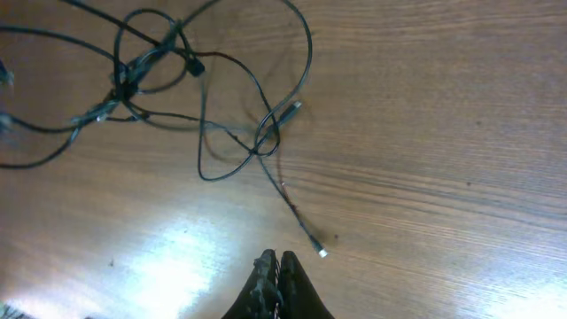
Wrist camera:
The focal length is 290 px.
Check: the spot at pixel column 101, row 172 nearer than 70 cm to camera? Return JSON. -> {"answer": true}
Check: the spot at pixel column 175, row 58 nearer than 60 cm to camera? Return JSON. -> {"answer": true}
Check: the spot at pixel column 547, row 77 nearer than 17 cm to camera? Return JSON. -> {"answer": false}
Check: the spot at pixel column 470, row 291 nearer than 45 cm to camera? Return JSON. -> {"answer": true}
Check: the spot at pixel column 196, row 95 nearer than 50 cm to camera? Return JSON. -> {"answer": true}
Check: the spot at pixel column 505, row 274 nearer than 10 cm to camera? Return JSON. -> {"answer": false}
